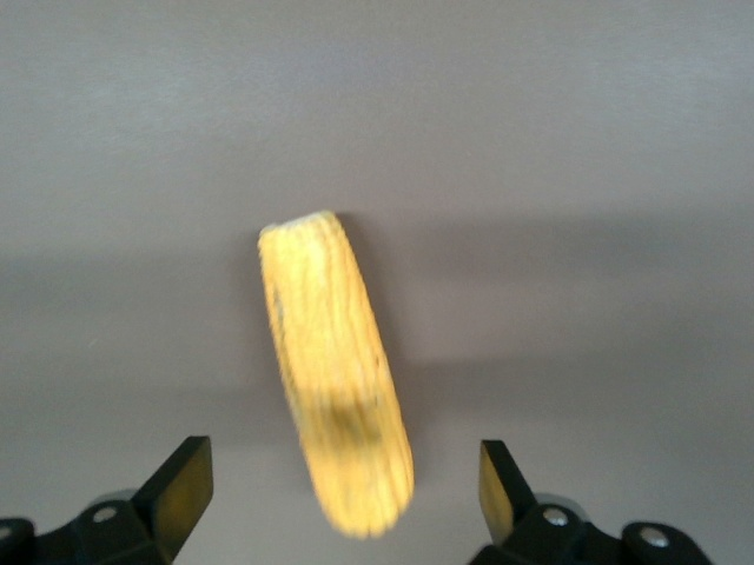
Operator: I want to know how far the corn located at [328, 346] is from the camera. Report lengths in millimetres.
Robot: 192 millimetres.
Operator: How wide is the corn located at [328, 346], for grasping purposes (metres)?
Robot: My estimate is 0.047 metres.
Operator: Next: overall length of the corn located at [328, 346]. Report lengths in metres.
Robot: About 0.153 metres.
